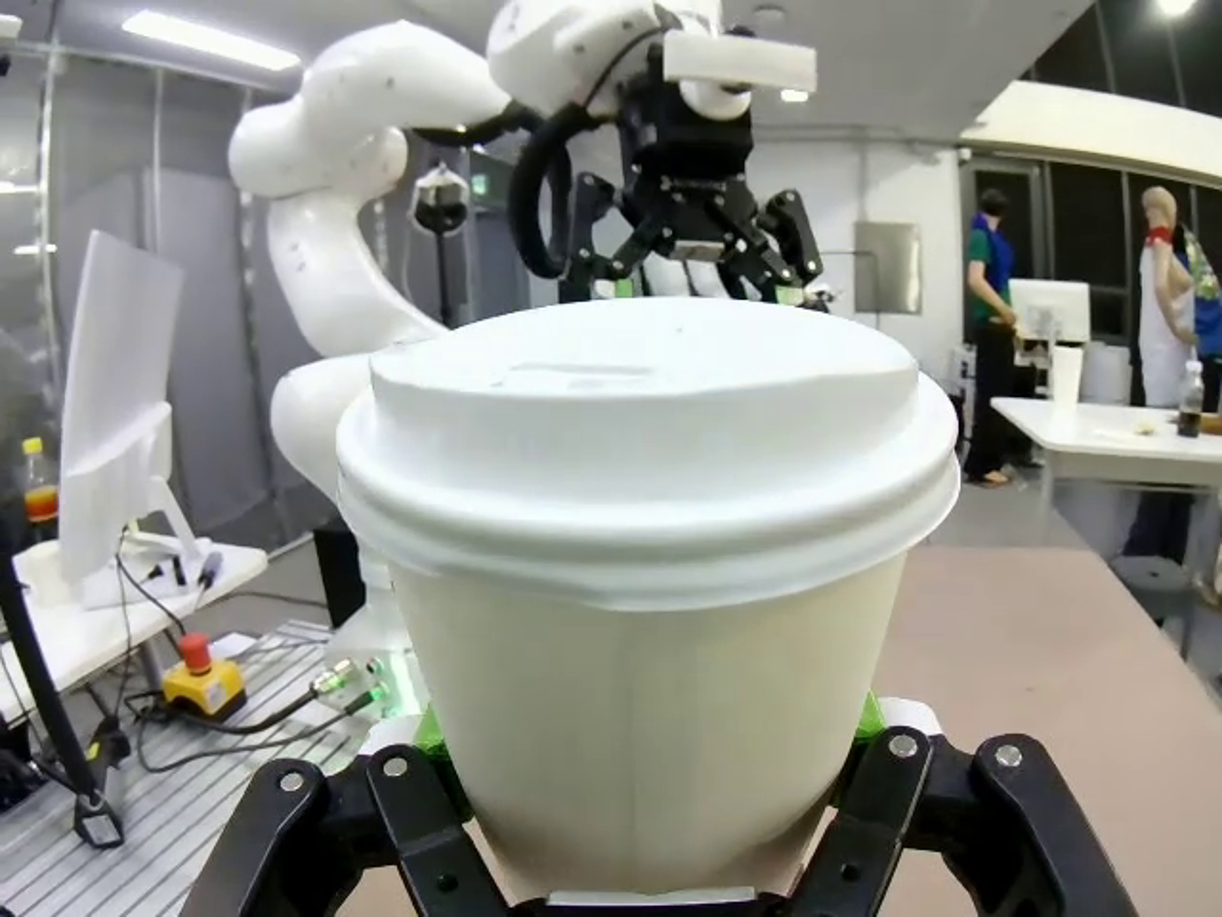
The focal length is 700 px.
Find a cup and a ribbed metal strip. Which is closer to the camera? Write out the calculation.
Cup: pixel (642, 511), depth ≈ 6.4 cm
Ribbed metal strip: pixel (176, 812), depth ≈ 54.2 cm
Comparison: 6.4 < 54.2
Closer: cup
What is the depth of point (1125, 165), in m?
4.594
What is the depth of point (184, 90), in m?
2.616
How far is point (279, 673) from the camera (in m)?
0.812
